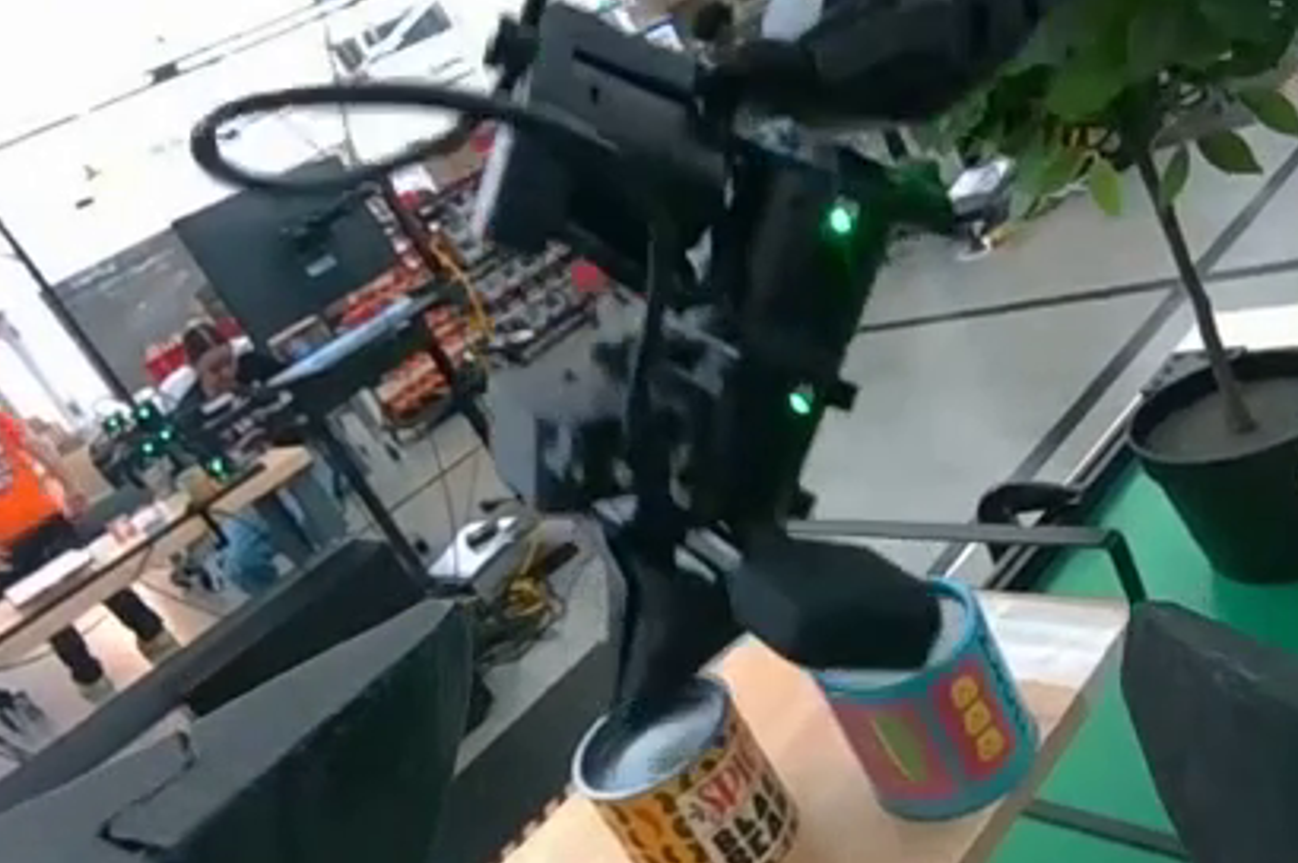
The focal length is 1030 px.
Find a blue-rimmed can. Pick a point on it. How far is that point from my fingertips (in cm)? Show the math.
Where the fingertips would meet: pixel (803, 647), depth ≈ 11.0 cm
Blue-rimmed can: pixel (934, 721), depth ≈ 34.0 cm
Ahead = object depth - fingertip depth = 34.0 - 11.0 = 23.0 cm
Right of the fingertips ≈ 6.5 cm
Down from the fingertips ≈ 6.5 cm
Straight-line distance = √(ahead² + right² + down²) = √(23.0² + 6.5² + 6.5²) = 24.8 cm
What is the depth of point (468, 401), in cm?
368.6
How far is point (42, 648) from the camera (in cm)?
247.9
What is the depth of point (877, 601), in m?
0.31
